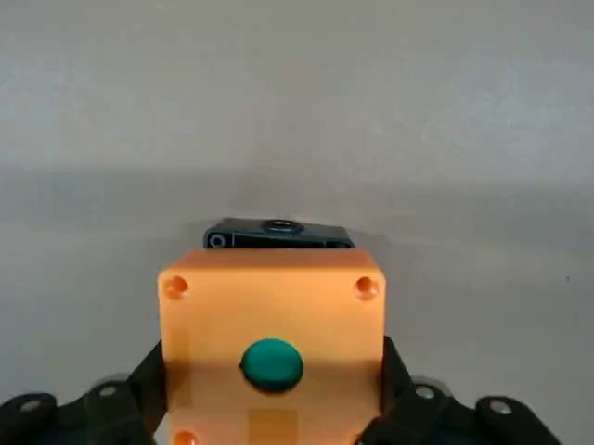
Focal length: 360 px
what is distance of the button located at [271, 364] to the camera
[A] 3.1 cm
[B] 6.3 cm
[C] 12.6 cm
C
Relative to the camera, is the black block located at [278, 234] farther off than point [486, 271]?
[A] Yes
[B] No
B
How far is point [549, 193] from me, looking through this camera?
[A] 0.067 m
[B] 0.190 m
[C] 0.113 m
B
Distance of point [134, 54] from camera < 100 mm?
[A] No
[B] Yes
A
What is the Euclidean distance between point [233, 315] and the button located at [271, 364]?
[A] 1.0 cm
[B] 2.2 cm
B
